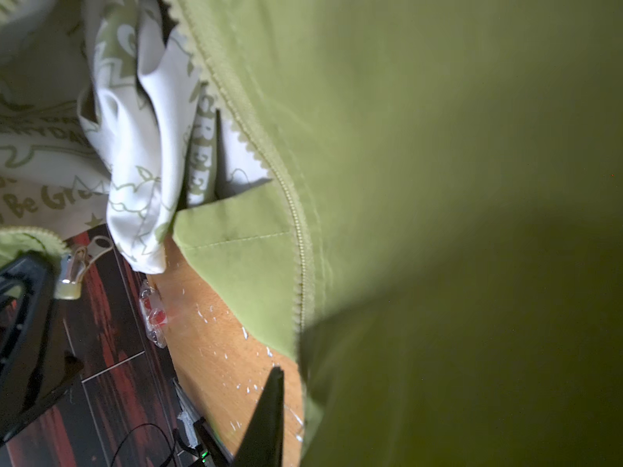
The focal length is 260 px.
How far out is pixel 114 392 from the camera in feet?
1.705

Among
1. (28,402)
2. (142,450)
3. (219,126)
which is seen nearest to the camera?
(219,126)

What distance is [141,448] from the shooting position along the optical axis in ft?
1.743

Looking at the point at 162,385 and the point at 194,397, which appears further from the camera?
the point at 162,385

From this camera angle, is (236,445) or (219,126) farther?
(236,445)

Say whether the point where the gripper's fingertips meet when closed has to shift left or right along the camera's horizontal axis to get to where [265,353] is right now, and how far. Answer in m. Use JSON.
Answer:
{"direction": "left", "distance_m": 0.020}

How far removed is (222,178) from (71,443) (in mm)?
665

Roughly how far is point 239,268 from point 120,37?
0.093m

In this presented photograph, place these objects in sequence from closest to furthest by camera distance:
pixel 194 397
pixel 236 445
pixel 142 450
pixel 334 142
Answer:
pixel 334 142
pixel 236 445
pixel 194 397
pixel 142 450

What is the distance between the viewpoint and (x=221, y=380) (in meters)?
0.249

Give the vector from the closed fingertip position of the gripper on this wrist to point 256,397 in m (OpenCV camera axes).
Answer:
(-0.032, 0.058, 0.087)

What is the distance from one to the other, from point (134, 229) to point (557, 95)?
0.460 ft

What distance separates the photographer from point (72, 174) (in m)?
0.129

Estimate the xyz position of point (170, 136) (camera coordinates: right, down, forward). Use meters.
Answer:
(-0.054, -0.035, 0.097)

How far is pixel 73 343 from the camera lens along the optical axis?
1.619ft

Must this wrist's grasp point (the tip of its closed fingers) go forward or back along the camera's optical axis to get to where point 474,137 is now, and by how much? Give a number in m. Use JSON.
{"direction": "back", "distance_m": 0.045}

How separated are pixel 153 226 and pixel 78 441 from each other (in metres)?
0.643

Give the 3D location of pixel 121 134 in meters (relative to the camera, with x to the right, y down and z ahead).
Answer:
(-0.078, -0.038, 0.102)

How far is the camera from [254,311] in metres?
0.112

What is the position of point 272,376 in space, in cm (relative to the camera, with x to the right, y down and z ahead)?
(-1.3, 4.4, 8.5)

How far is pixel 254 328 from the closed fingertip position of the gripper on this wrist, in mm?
30

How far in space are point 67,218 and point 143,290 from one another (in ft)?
1.193

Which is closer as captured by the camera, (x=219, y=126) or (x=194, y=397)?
(x=219, y=126)

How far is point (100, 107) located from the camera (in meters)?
0.103

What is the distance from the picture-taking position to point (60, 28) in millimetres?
120

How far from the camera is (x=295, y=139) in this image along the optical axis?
69mm

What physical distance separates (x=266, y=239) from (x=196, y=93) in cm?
6.1
